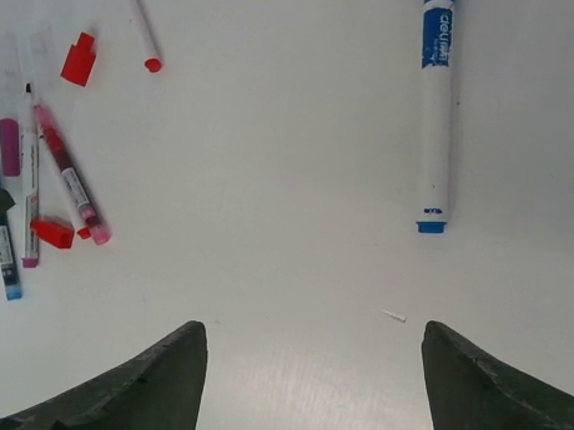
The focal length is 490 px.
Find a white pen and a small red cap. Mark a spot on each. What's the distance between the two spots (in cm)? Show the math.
White pen: pixel (29, 122), depth: about 35.8 cm
Small red cap: pixel (81, 57), depth: about 32.8 cm
Offset across the image: about 6.4 cm
Depth offset = 35.8 - 32.8 = 3.0 cm
Distance = sqrt(offset across the image^2 + depth offset^2) = sqrt(6.4^2 + 3.0^2) = 7.1 cm
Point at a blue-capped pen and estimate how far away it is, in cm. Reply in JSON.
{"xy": [9, 267], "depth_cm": 37.0}
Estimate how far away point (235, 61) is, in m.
0.29
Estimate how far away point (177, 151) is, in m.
0.31
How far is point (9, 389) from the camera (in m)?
0.39
